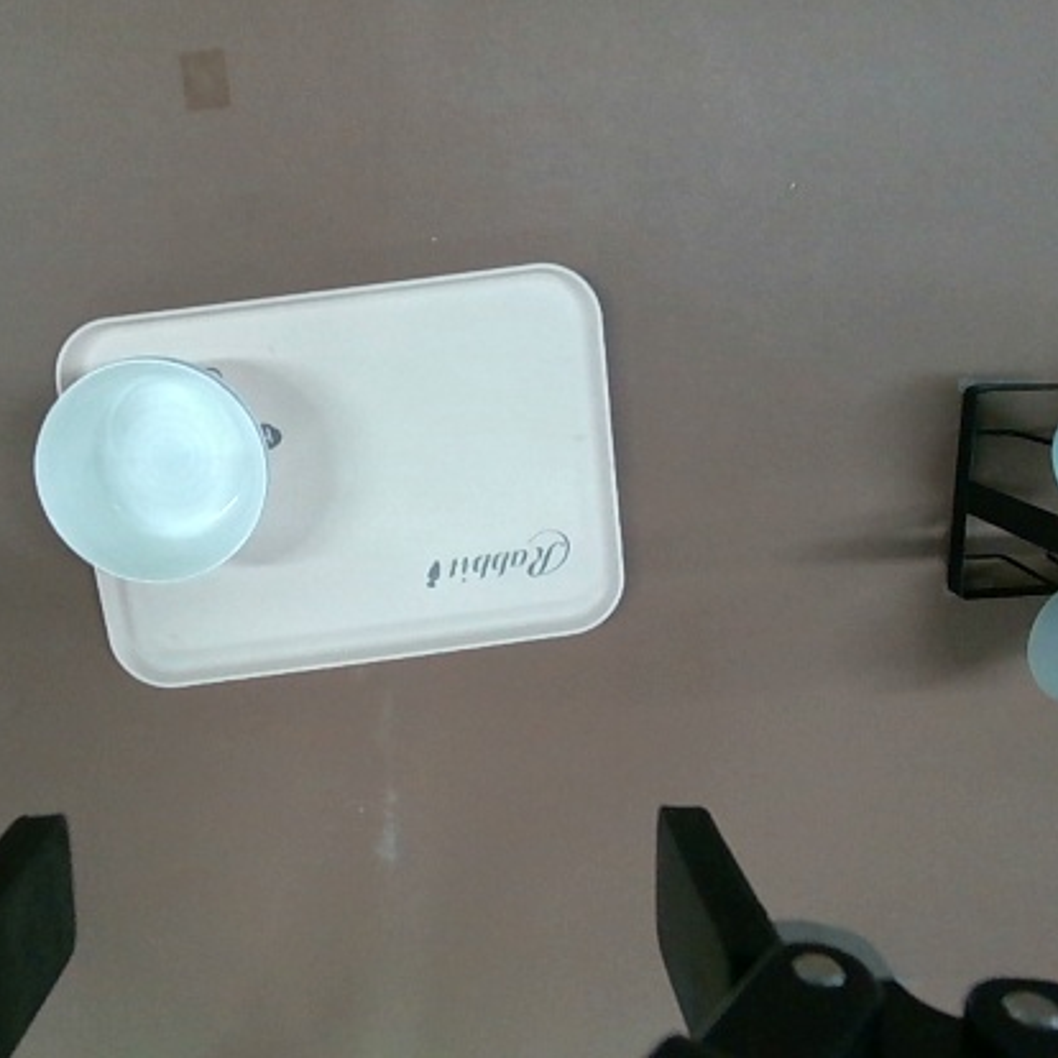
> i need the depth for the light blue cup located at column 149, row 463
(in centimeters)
~55.3 centimeters
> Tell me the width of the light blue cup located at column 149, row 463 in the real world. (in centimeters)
~11.7 centimeters
